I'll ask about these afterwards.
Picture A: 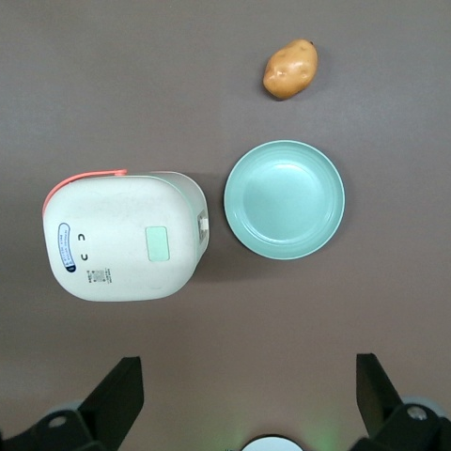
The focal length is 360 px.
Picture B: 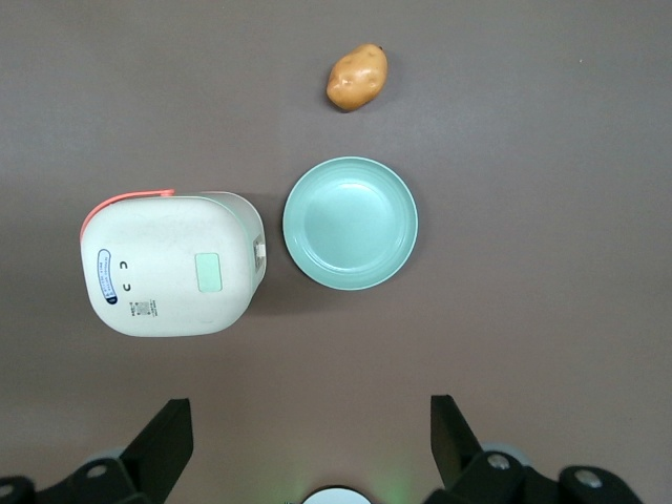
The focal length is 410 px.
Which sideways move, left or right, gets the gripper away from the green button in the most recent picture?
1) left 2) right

2

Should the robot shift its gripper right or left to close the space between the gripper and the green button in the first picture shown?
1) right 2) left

2

